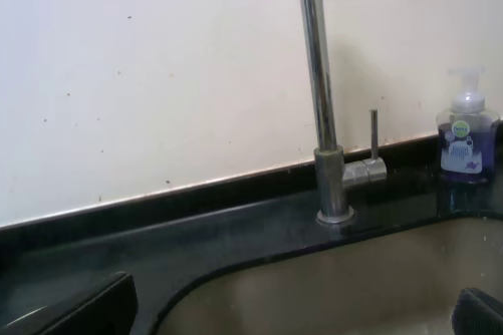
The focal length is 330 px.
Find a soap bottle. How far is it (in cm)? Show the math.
Location: (467, 121)
Opposite edges: (468, 67), (468, 183)
Size in the image = 183 - 67 = 116 px
Real size ≈ 17.1 cm
Distance from the camera = focal length × real size / size in the image = 330 × 17.1 / 116 = 48.6 cm
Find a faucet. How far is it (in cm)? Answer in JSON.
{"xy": [339, 176], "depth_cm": 42.3}
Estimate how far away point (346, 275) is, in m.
0.424
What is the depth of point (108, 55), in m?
0.419
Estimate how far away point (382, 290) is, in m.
0.442
